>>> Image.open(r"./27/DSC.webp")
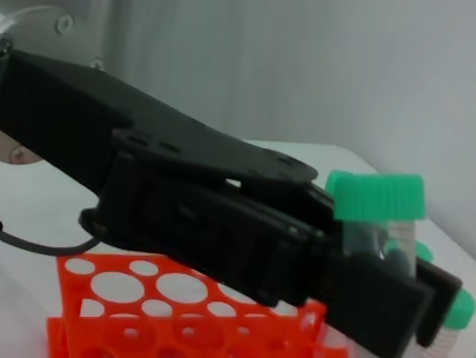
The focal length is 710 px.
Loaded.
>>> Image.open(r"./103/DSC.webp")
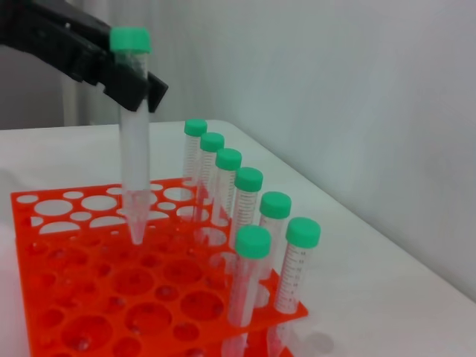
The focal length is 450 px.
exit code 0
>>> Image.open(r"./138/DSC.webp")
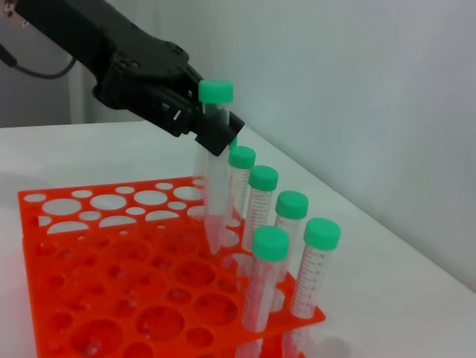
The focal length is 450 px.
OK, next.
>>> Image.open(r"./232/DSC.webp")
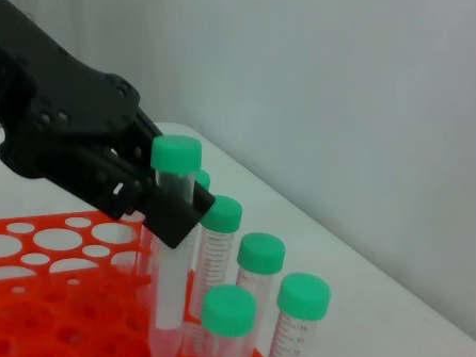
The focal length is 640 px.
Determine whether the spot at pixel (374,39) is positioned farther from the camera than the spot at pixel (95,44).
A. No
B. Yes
A.

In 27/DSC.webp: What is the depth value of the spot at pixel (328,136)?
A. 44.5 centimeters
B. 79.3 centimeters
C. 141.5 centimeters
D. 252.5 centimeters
B.

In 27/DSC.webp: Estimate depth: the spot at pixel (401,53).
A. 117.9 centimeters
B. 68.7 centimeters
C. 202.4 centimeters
B.

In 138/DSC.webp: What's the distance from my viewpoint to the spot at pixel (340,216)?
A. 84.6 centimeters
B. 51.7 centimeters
B.

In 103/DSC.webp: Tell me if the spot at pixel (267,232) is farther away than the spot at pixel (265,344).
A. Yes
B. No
B.

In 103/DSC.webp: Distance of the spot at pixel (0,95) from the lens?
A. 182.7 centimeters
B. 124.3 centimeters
B.

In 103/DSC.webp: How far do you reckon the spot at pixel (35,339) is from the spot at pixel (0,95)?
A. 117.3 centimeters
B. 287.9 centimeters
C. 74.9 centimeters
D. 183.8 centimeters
A.

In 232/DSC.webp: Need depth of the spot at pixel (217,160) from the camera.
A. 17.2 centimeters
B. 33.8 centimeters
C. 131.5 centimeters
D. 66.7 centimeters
D.

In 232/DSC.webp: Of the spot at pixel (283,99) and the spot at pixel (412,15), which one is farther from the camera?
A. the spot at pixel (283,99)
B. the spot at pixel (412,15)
A.

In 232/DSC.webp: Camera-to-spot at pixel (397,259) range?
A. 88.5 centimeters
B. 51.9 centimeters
B.

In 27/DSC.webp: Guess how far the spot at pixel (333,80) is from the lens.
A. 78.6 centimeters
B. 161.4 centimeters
A.

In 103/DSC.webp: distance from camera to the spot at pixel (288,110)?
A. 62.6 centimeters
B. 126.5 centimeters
A.

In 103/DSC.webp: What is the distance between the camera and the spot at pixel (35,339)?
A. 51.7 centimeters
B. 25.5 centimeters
B.

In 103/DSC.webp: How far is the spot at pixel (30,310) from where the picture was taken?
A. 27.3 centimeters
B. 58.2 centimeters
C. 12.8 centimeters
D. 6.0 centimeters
A.

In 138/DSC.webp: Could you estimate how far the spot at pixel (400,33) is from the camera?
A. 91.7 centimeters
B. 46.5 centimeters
B.

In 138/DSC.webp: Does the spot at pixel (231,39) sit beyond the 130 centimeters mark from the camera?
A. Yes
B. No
B.

